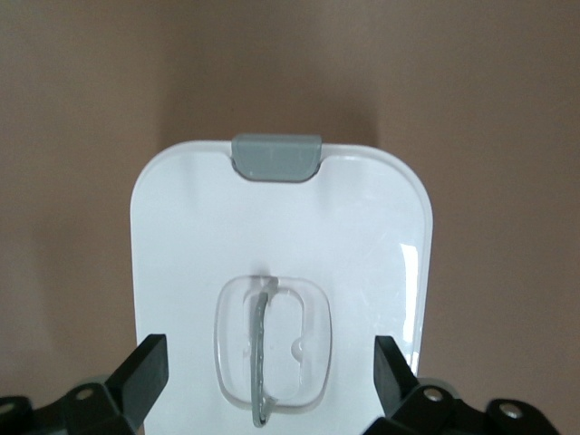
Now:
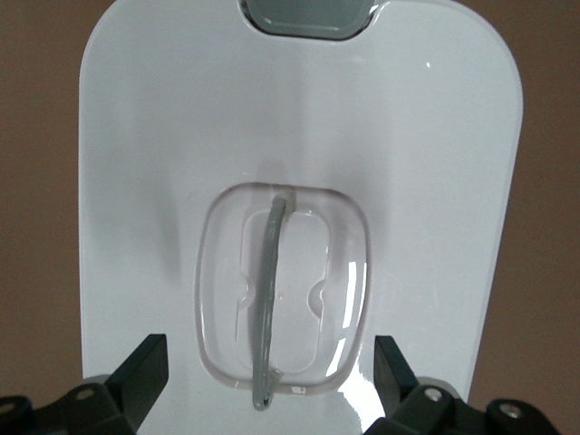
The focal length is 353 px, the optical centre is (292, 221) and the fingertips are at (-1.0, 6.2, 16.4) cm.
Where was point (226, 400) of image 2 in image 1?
[240, 419]
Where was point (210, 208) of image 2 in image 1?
[221, 292]
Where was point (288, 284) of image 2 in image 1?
[276, 340]
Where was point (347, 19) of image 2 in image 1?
[303, 169]
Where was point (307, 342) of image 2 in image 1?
[292, 378]
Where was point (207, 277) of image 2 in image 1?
[222, 336]
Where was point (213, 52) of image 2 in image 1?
[216, 193]
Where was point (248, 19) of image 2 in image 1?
[237, 172]
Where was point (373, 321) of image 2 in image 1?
[336, 363]
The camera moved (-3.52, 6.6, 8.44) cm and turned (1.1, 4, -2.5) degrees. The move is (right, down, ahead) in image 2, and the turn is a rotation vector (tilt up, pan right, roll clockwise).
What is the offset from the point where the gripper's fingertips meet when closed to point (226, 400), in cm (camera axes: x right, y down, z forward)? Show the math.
In image 1: (240, 419)
Lens distortion: small
Corrected for the turn = (240, 419) rotated by (-1.1, -4, 2.5) degrees = (205, 428)
Disparity in y = 428 - 400 = 28 px
Pixels from centre = 428 - 221 = 207 px
Depth = (focal length * move down - pixels from centre * move ahead) / disparity = (353 * 6.6 - 207 * 8.44) / 28 = (2329.8 - 1747.08) / 28 = 582.72 / 28 = 20.8 cm
Right of the camera: about -4.0 cm
Down from the camera: about 10.7 cm
Offset = (right, down, depth) - fingertips = (-4.0, 10.7, 20.8) - (-1.0, 6.2, 16.4) = (-3.0, 4.5, 4.4) cm
Between the fingers? no
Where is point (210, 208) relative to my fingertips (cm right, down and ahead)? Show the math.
In image 1: (221, 292)
Lens distortion: small
Corrected for the turn = (221, 292) rotated by (-1.1, -4, 2.5) degrees = (191, 297)
Disparity in y = 297 - 208 = 89 px
Pixels from centre = 297 - 221 = 76 px
Depth = (focal length * move down - pixels from centre * move ahead) / disparity = (353 * 6.6 - 76 * 8.44) / 89 = (2329.8 - 641.44) / 89 = 1688.36 / 89 = 19.0 cm
Right of the camera = (x - centre x) * depth / focal length = (210 - 292) * 19.0 / 353 = -4.4 cm
Down from the camera = (y - centre y) * depth / focal length = (208 - 221) * 19.0 / 353 = -0.7 cm
Offset = (right, down, depth) - fingertips = (-4.4, -0.7, 19.0) - (-1.0, 6.2, 16.4) = (-3.4, -6.9, 2.6) cm
Between the fingers? no
